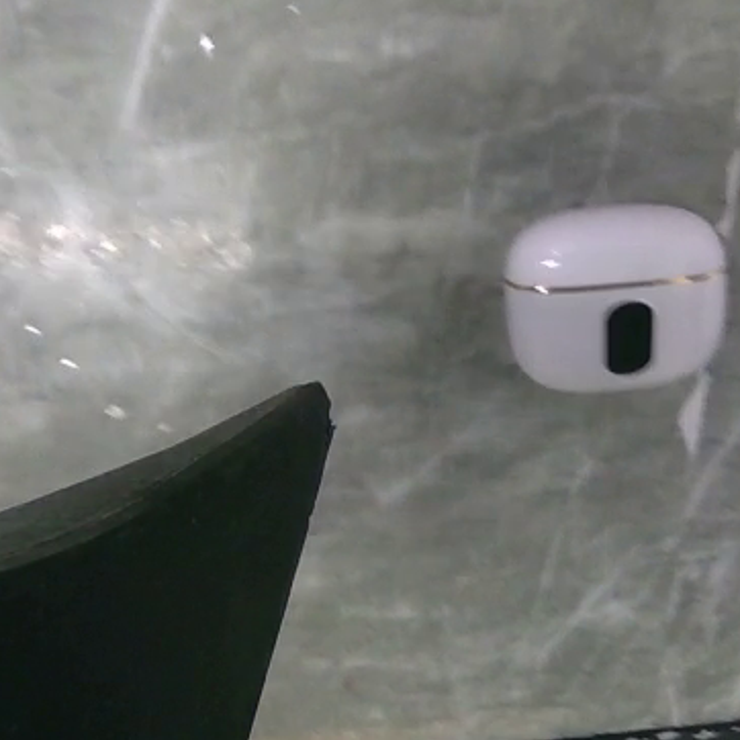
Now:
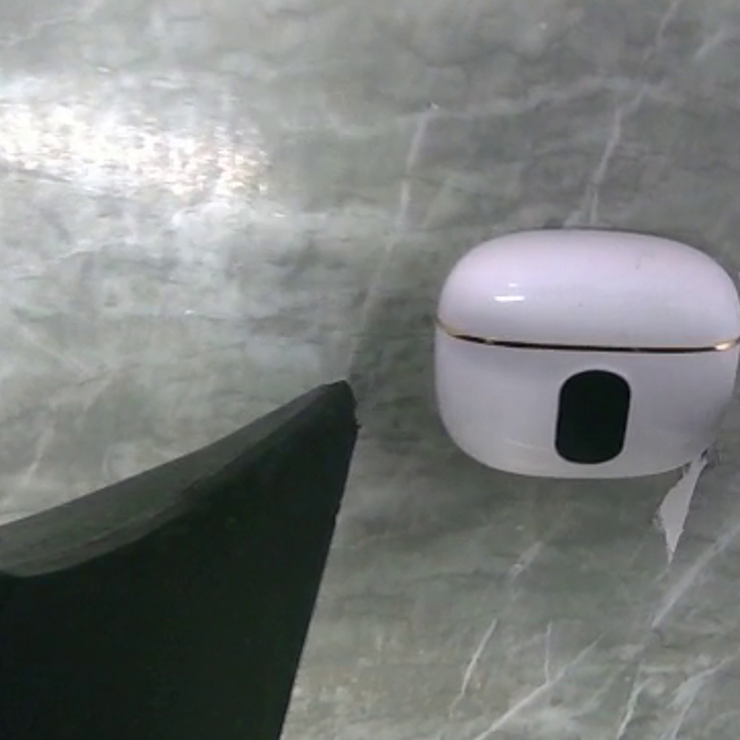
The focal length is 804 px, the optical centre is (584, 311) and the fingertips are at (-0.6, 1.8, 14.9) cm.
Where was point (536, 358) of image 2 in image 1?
[585, 298]
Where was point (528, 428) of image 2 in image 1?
[583, 352]
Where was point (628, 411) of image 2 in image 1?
[652, 330]
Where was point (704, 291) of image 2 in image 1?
[696, 239]
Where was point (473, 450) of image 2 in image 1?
[542, 378]
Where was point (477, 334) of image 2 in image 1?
[539, 285]
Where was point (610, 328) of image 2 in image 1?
[633, 272]
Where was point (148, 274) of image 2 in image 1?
[283, 282]
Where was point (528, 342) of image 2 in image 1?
[578, 286]
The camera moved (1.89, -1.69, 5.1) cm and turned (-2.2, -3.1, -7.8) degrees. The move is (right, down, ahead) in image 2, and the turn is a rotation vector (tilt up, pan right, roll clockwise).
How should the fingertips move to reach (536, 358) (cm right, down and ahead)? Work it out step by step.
Match in image 1: (585, 298)
Lens distortion: small
With the camera's turn undone = (585, 298) rotated by (2.2, 3.1, 7.8) degrees = (632, 270)
Shift in x = 632 - 536 = 96 px
Pixels from centre = 632 - 584 = 48 px
Depth = (focal length · move right - pixels from centre · move ahead) / shift = (804 · 1.89 - 48 · 5.1) / 96 = (1519.56 - 244.8) / 96 = 1274.76 / 96 = 13.3 cm
Right of the camera = (x - centre x) · depth / focal length = (536 - 584) · 13.3 / 804 = -0.8 cm
Down from the camera = (y - centre y) · depth / focal length = (358 - 311) · 13.3 / 804 = 0.8 cm
From the fingertips = (right, down, depth) - fingertips = (-0.8, 0.8, 13.3) - (-0.6, 1.8, 14.9) = (-0.2, -1.0, -1.6) cm
Between the fingers? no
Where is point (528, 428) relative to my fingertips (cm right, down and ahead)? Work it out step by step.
Match in image 1: (583, 352)
Lens distortion: small
With the camera's turn undone = (583, 352) rotated by (2.2, 3.1, 7.8) degrees = (623, 324)
Shift in y = 324 - 428 = -104 px
Pixels from centre = 324 - 311 = 13 px
Depth = (focal length · move down - pixels from centre · move ahead) / shift = (804 · (-1.69) - 13 · 5.1) / (-104) = (-1358.76 - 66.3) / (-104) = -1425.06 / (-104) = 13.7 cm
Right of the camera = (x - centre x) · depth / focal length = (528 - 584) · 13.7 / 804 = -1.0 cm
Down from the camera = (y - centre y) · depth / focal length = (428 - 311) · 13.7 / 804 = 2.0 cm
From the fingertips = (right, down, depth) - fingertips = (-1.0, 2.0, 13.7) - (-0.6, 1.8, 14.9) = (-0.4, 0.2, -1.2) cm
Between the fingers? yes
